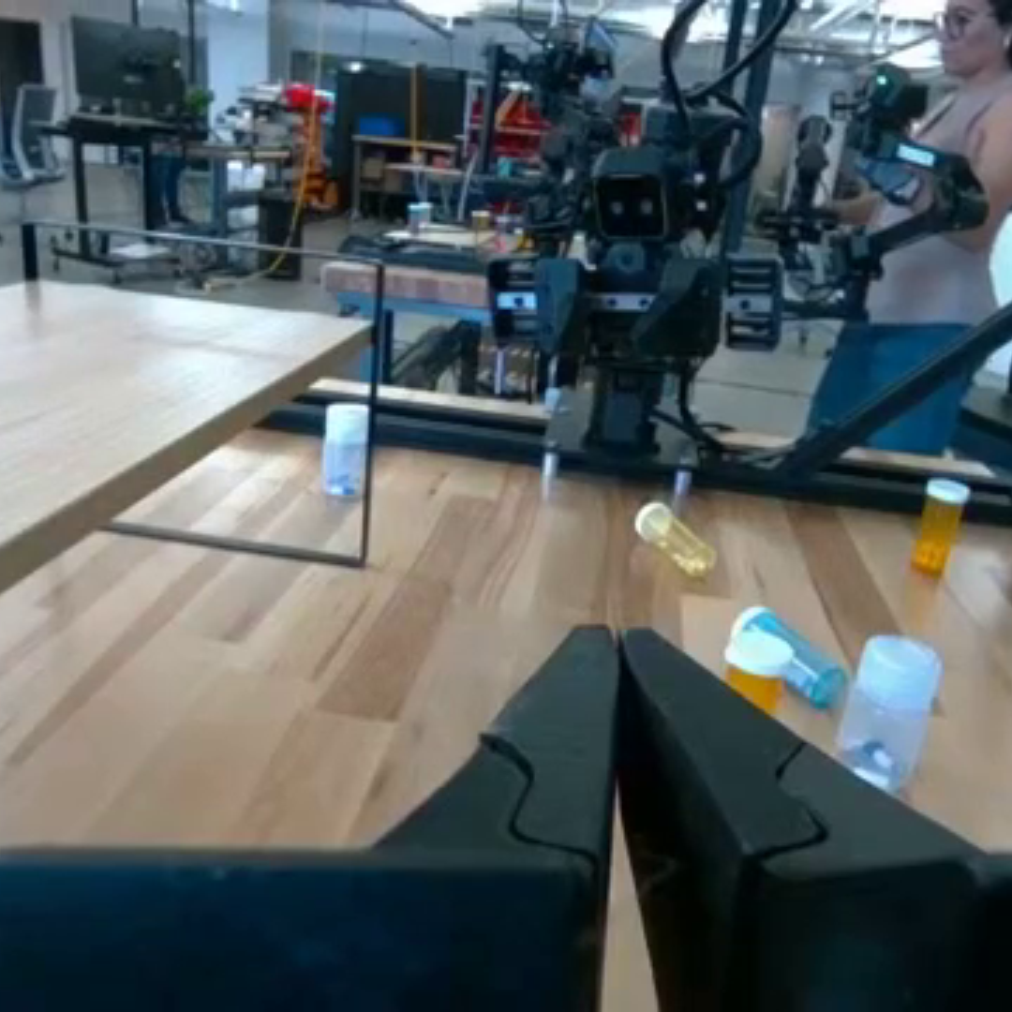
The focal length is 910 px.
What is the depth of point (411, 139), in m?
3.490
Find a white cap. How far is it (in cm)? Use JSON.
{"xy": [898, 670], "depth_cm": 37.7}
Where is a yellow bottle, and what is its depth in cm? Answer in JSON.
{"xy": [662, 529], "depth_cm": 61.5}
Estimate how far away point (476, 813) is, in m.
0.063
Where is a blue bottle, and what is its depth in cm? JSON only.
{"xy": [816, 676], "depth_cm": 45.7}
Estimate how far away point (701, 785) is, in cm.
7.0
